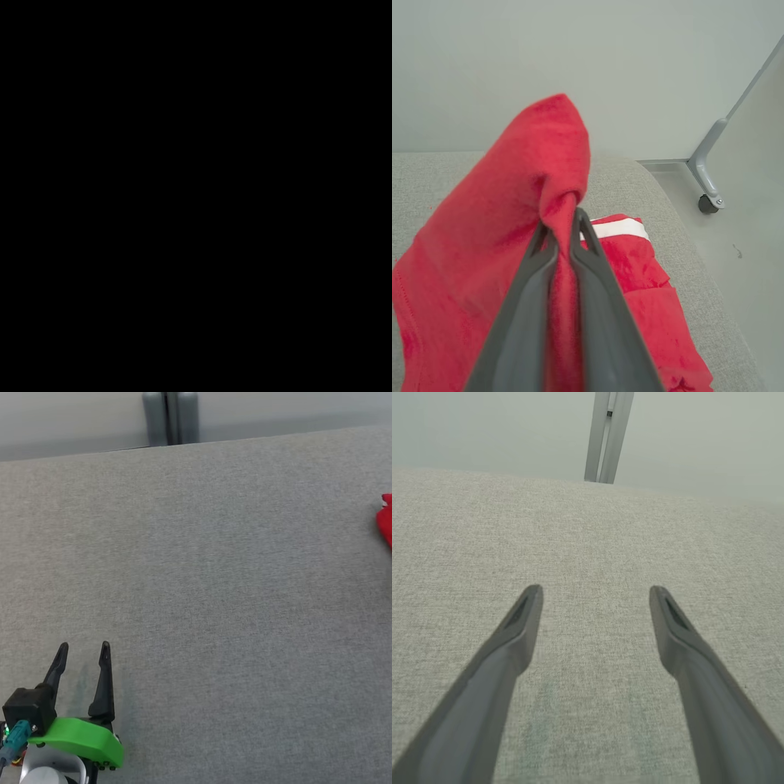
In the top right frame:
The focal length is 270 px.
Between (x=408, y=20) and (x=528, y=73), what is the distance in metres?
0.230

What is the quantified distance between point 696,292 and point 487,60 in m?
0.522

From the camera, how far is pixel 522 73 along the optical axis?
0.543 metres

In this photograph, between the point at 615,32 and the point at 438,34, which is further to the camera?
the point at 615,32

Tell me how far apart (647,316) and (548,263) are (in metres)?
0.175

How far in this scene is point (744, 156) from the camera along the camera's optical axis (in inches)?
46.33

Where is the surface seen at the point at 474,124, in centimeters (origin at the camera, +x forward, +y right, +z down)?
(59.6, -26.1, -16.7)

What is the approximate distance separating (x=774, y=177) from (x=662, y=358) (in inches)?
46.45

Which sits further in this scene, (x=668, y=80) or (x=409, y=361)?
(x=668, y=80)

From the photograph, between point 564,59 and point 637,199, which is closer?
point 637,199

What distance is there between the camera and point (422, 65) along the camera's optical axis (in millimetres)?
471

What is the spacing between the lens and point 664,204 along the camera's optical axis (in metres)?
0.386

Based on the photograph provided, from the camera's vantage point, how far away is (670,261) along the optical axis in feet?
1.026

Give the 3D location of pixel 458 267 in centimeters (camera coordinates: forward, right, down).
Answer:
(15.0, -7.6, 4.2)

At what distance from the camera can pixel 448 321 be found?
0.561 feet

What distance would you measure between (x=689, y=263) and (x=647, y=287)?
9.3 cm

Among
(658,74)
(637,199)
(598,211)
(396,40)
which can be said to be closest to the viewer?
(598,211)

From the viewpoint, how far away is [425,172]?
31.0 centimetres

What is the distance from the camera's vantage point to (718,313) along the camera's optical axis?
0.288 m

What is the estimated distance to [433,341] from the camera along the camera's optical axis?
17.6 centimetres

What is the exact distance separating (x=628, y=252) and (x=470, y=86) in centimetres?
47.7

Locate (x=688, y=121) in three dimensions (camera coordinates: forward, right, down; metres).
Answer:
(0.807, 0.284, -0.213)

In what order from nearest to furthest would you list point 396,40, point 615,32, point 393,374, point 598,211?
point 393,374 < point 598,211 < point 396,40 < point 615,32
